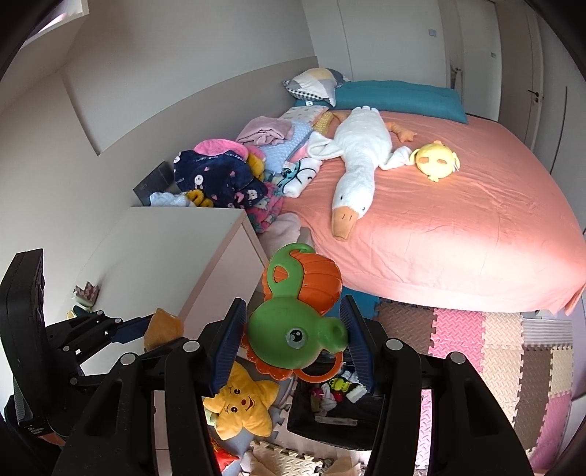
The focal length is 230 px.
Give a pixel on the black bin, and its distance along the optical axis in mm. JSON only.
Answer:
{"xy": [330, 414], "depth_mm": 680}

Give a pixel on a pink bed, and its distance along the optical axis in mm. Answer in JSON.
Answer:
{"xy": [458, 227], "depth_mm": 618}

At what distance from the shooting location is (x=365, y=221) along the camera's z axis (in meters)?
0.725

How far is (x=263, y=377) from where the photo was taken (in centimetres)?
87.8

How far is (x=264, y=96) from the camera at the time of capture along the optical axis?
1209 millimetres

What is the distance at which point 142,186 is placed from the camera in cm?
62.9

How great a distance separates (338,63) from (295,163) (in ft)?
7.097

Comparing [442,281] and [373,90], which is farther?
[373,90]

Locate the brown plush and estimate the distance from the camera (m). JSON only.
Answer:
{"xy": [161, 326], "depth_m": 0.151}

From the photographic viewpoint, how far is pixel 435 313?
33.90 inches

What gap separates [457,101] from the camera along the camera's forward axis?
113.9cm

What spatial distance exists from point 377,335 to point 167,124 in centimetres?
92.1

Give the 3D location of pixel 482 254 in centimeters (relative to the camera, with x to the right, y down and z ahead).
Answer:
(66.3, 3.0, 57.9)

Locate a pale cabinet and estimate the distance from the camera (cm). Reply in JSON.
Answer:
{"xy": [176, 249], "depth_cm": 38.9}

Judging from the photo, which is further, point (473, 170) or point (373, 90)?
point (373, 90)

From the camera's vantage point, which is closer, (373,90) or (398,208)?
(398,208)

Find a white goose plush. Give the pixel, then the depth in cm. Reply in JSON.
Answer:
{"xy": [359, 157], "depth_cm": 79.8}

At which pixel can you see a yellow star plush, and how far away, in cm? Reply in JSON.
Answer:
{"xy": [242, 403], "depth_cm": 71.2}

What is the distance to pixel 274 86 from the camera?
1.282 meters

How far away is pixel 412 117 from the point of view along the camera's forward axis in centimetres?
126.7

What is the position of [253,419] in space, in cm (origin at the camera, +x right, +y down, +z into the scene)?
(-15.5, 68.5, 68.5)

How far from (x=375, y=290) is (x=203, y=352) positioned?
94.3cm

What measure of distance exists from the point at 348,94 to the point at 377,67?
1.147 m
